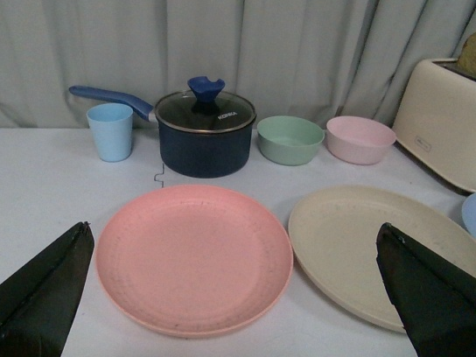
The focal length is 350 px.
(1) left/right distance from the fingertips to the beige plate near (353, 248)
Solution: 7.5 inches right
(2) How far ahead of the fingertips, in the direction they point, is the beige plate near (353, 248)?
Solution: roughly 9.5 inches
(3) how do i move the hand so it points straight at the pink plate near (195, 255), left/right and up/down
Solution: 0.3 inches left, 10.2 inches down
